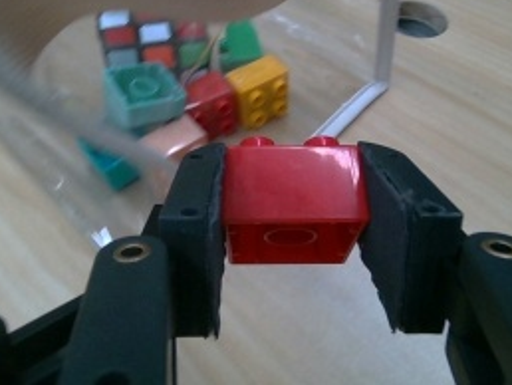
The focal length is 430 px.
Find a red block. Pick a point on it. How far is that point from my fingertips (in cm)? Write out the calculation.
Where the fingertips would meet: at (289, 172), depth ≈ 11.2 cm
Red block: at (294, 213), depth ≈ 9.0 cm
Ahead = object depth - fingertip depth = 9.0 - 11.2 = -2.2 cm
Right of the fingertips ≈ -0.1 cm
Down from the fingertips ≈ 0.7 cm
Total distance = sqrt(ahead^2 + right^2 + down^2) = sqrt((-2.2)^2 + (-0.1)^2 + 0.7^2) = 2.3 cm
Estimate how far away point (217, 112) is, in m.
0.237
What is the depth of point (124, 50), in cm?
22.0
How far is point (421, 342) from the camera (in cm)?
18.6
